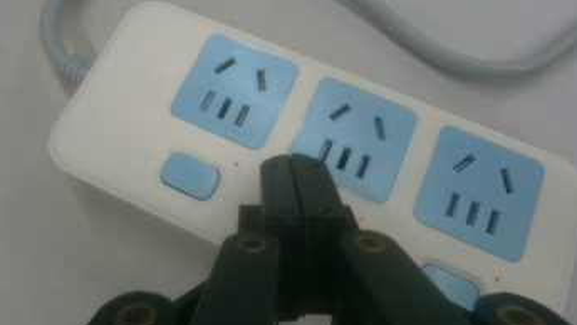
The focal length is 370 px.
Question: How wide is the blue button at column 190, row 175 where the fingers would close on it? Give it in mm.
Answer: Approx. 11 mm.

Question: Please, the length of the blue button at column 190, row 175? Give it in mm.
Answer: Approx. 18 mm.

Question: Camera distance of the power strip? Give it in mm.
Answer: Approx. 122 mm.

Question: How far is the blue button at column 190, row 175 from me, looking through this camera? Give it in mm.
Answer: Approx. 115 mm.

